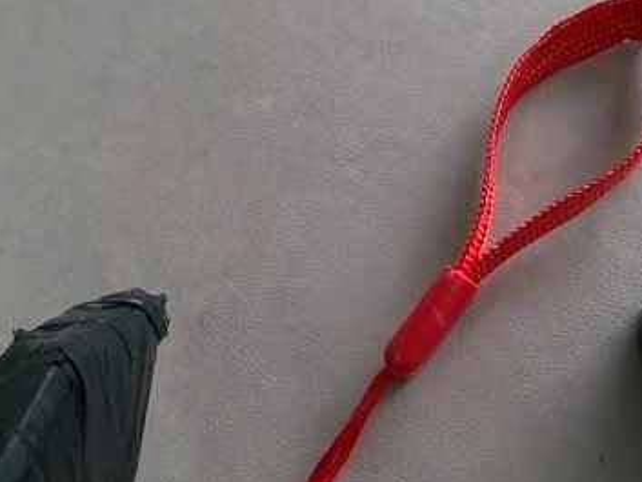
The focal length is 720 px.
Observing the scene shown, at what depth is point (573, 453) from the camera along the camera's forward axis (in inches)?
3.86

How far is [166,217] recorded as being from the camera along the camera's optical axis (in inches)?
5.08

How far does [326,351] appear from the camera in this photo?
0.110 m

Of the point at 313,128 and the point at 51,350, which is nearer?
the point at 51,350

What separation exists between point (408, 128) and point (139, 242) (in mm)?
52

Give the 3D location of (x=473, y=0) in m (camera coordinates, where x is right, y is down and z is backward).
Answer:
(0.027, -0.043, -0.128)

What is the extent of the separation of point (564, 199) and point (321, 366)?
44mm

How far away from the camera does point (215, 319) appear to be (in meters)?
0.118

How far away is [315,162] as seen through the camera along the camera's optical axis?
12.5 cm

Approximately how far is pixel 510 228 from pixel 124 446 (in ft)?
0.210

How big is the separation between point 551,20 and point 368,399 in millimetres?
71

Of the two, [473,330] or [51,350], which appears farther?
[473,330]

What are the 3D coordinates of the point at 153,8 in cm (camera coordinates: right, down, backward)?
(-3.5, -4.8, -14.9)

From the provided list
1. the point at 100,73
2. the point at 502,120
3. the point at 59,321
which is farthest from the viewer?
the point at 100,73

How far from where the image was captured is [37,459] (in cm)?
6.5

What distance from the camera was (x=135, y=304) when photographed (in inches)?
3.55

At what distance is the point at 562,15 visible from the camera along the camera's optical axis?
0.121 metres

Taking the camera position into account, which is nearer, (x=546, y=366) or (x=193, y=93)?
(x=546, y=366)

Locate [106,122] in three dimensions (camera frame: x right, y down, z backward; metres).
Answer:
(-0.042, -0.023, -0.141)

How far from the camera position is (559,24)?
0.367 ft

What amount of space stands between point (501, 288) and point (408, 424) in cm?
2.5

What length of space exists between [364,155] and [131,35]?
0.059m

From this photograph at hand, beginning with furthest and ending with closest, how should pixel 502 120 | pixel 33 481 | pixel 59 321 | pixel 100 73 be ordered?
pixel 100 73, pixel 502 120, pixel 59 321, pixel 33 481
